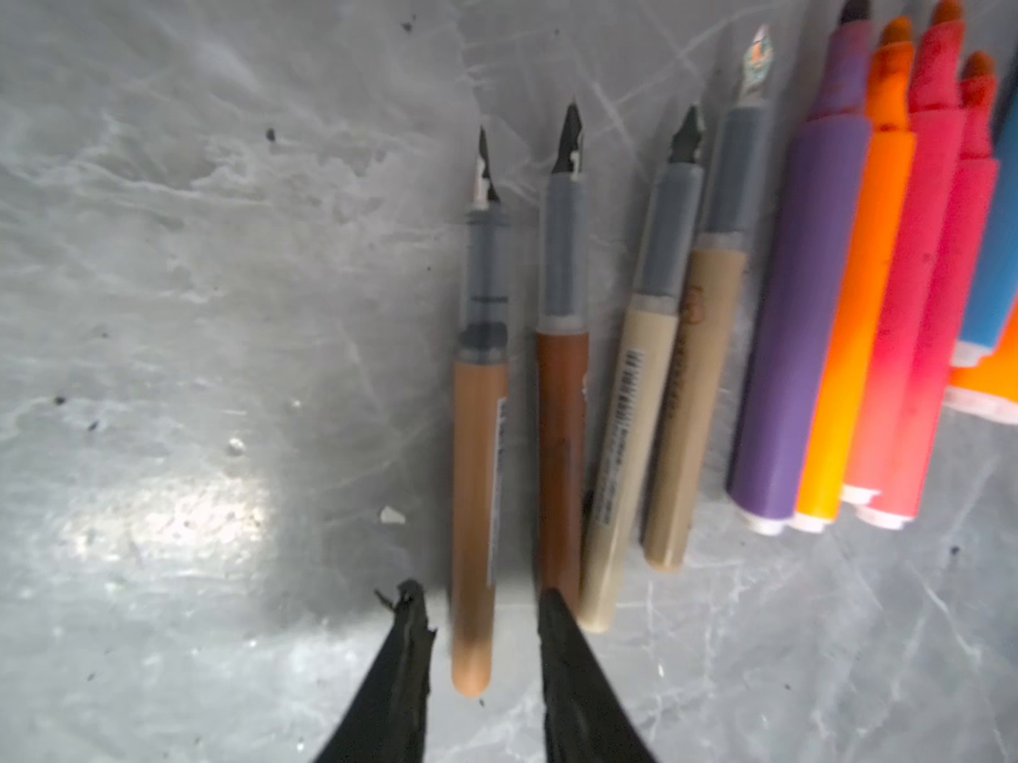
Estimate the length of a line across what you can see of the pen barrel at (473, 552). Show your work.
Real size: about 7.5 cm
Endpoints: (468, 695), (481, 365)
Size in pixels = sqrt((481 - 468)^2 + (695 - 365)^2) = 330 px
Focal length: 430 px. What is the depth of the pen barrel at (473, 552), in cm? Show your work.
Distance = focal length * real size / size in pixels = 430 * 7.5 / 330 = 9.8 cm
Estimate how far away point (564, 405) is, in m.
0.096
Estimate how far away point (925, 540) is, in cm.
15.5
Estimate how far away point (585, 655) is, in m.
0.072
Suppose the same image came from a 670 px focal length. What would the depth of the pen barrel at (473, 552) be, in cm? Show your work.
Distance = focal length * real size / size in pixels = 670 * 7.5 / 330 = 15.2 cm
